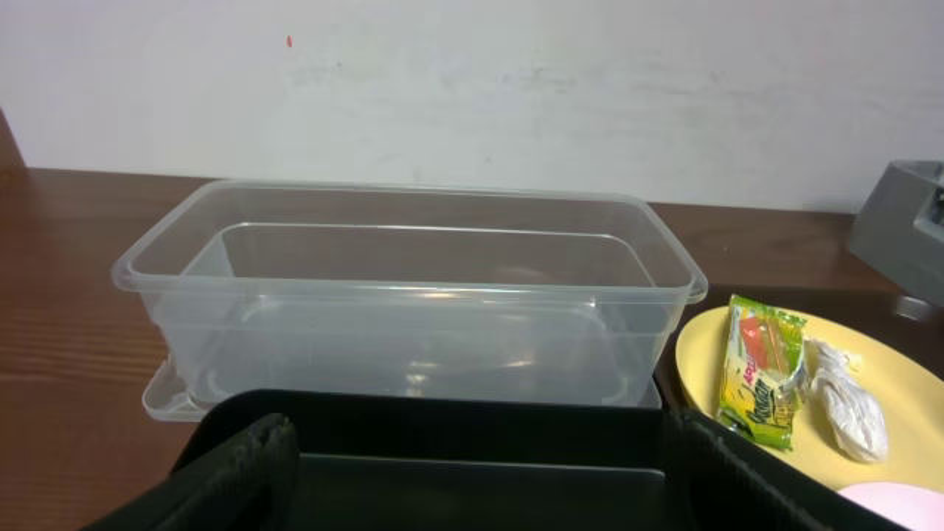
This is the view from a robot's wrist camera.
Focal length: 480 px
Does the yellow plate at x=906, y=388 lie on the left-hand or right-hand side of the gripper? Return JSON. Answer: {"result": "right"}
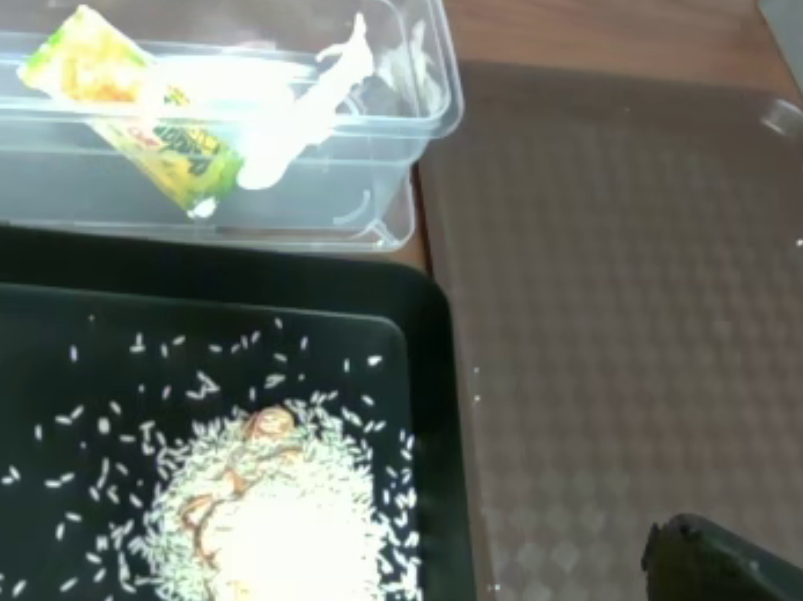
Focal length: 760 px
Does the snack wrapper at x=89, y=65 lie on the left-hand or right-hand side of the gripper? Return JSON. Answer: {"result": "left"}
